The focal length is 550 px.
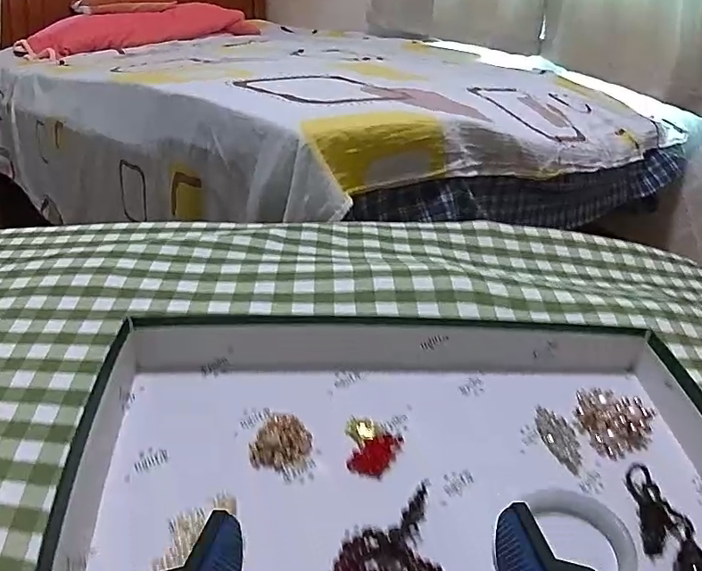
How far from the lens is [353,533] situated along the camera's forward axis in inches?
8.65

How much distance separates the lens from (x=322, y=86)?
0.827 metres

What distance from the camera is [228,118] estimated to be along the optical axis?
0.639 meters

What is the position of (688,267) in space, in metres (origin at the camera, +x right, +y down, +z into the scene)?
(0.405, -0.038, 0.575)

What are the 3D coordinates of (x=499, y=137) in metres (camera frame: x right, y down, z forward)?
(0.223, -0.233, 0.802)

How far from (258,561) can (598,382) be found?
0.800ft

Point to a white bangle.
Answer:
[596,519]

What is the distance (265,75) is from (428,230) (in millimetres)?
527

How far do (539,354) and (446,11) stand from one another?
1.889 meters

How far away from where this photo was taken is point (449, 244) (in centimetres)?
52.9

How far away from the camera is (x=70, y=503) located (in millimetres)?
189

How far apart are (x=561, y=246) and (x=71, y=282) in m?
0.471

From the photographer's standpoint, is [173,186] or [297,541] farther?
[173,186]

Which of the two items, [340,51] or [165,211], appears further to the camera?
[340,51]

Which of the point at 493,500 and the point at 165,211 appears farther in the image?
the point at 165,211

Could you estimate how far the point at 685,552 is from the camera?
200 mm

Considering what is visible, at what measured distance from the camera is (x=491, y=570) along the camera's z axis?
0.205 metres

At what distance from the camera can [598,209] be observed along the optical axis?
3.991 feet

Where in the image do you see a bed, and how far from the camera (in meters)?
(328, 136), 0.582 meters
